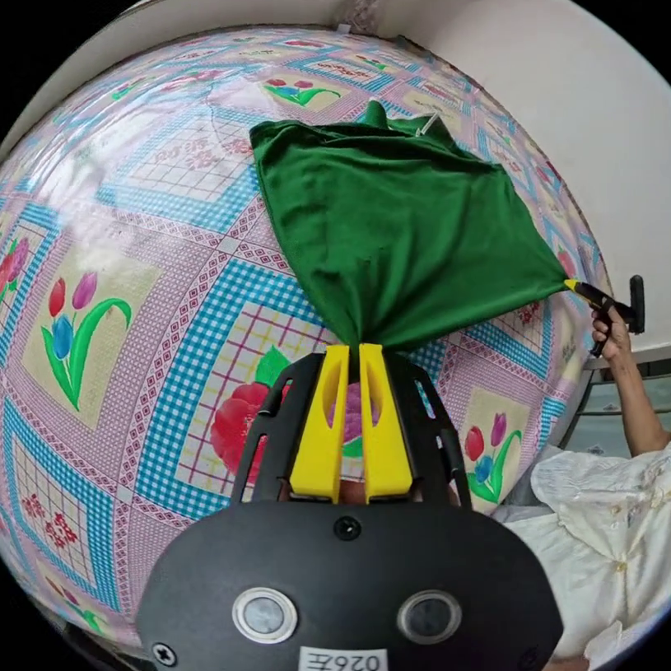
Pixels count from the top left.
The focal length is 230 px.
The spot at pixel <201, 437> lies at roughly 8.9 inches from the camera.
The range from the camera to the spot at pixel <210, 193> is 11.7 inches.
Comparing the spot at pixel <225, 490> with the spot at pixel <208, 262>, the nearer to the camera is the spot at pixel <225, 490>.
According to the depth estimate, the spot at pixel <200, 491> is 8.3 inches from the camera.
